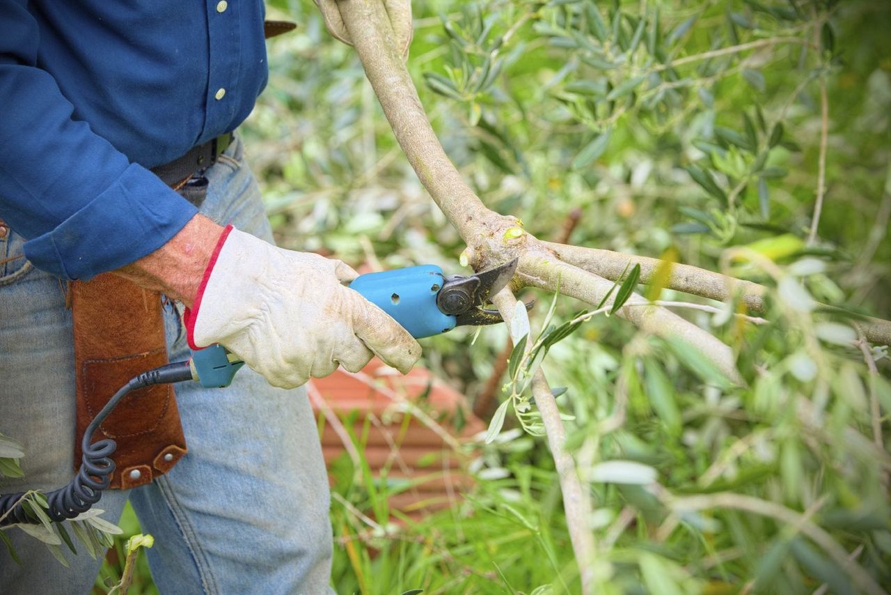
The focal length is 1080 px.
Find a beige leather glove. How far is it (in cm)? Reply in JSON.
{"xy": [290, 313], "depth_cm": 91.8}
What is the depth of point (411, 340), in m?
0.972
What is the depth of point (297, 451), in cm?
109.4
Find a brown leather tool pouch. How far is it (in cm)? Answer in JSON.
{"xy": [112, 364], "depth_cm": 98.8}
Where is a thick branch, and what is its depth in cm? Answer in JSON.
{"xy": [631, 311], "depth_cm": 87.0}
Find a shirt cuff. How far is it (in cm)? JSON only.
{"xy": [113, 228], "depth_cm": 88.6}
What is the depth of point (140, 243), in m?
0.898
